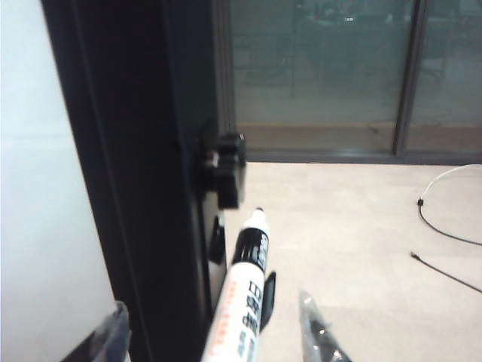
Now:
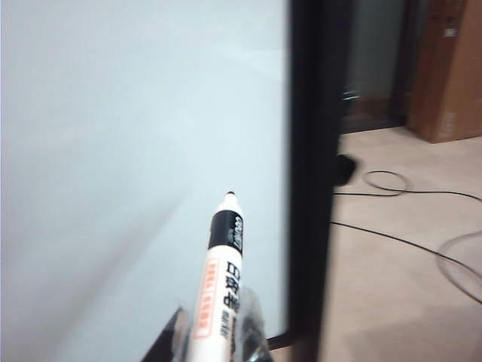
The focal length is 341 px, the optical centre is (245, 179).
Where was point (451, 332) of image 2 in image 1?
out of view
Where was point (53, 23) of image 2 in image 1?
out of view
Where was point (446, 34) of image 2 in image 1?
out of view
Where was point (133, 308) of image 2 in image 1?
out of view
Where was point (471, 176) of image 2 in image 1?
out of view
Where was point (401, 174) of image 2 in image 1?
out of view
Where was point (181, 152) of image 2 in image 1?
out of view
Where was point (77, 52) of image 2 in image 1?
out of view
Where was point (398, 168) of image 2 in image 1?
out of view
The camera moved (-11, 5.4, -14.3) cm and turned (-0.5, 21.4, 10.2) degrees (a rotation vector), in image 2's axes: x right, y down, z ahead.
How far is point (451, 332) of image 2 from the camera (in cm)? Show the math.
In image 1: out of view, so can't triangulate
Depth by eye ≈ 107.5 cm
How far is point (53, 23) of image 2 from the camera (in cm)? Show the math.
In image 1: out of view, so can't triangulate
Depth by eye ≈ 16.5 cm
